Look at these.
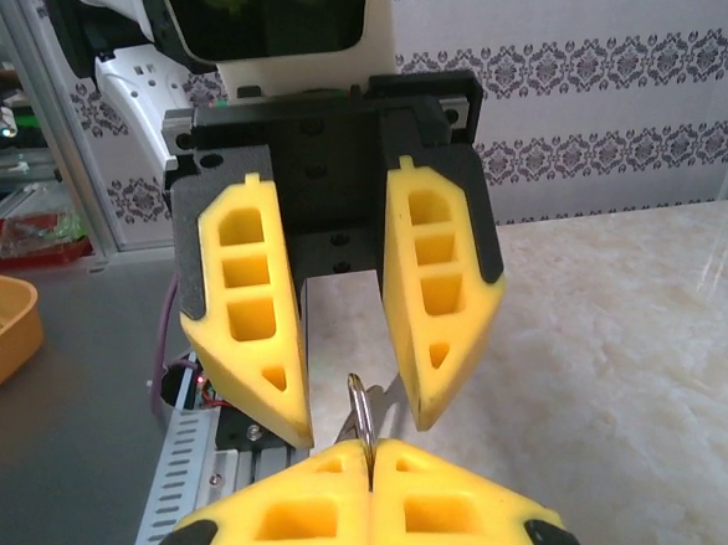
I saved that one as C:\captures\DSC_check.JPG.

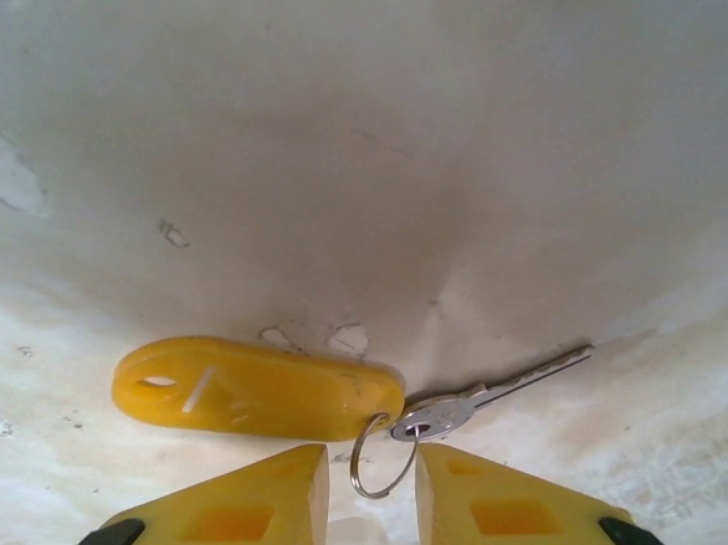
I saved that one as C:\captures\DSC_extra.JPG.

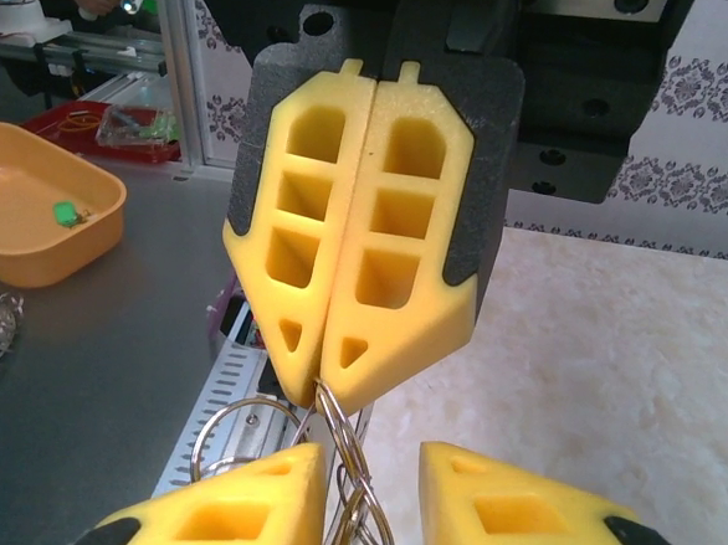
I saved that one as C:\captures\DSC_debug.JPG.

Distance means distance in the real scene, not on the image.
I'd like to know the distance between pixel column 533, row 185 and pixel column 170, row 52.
26 inches.

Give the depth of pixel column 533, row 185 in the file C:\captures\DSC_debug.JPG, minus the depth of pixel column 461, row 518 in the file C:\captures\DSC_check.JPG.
3 inches.

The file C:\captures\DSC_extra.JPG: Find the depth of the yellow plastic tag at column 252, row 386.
3 inches.

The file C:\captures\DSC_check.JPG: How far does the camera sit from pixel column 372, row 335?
21 inches.

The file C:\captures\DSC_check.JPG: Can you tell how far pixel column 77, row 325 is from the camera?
23 inches.

